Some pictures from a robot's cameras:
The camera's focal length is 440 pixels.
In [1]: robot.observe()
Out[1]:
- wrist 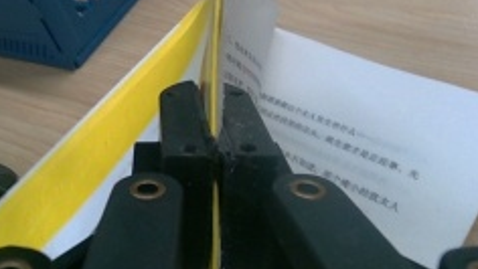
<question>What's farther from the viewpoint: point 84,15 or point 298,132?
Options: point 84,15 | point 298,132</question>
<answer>point 84,15</answer>
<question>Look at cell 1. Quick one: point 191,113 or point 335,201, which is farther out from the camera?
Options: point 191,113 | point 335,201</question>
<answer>point 191,113</answer>
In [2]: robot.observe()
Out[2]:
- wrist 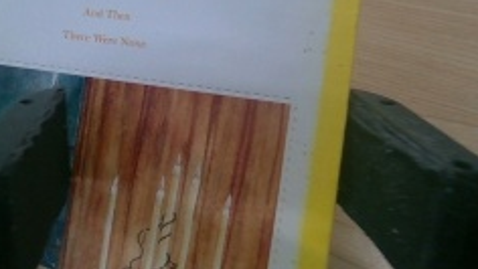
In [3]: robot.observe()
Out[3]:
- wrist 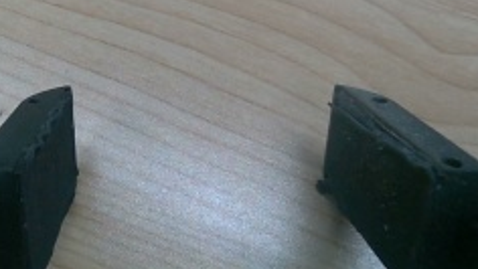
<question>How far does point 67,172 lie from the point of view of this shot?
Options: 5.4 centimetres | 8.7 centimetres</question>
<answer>8.7 centimetres</answer>
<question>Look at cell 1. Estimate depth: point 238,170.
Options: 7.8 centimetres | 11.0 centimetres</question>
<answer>7.8 centimetres</answer>
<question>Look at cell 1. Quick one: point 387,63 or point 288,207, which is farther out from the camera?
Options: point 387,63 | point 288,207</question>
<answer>point 387,63</answer>
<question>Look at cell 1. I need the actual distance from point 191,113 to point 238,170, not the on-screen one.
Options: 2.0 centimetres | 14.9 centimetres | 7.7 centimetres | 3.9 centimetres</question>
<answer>2.0 centimetres</answer>
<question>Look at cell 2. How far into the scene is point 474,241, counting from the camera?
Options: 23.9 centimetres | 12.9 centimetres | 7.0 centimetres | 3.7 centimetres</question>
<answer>7.0 centimetres</answer>
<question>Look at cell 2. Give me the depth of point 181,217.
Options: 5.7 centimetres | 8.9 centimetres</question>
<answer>8.9 centimetres</answer>
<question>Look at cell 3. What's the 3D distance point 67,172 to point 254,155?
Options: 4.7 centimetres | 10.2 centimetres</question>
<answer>4.7 centimetres</answer>
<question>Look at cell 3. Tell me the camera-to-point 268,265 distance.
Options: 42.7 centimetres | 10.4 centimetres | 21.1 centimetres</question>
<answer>10.4 centimetres</answer>
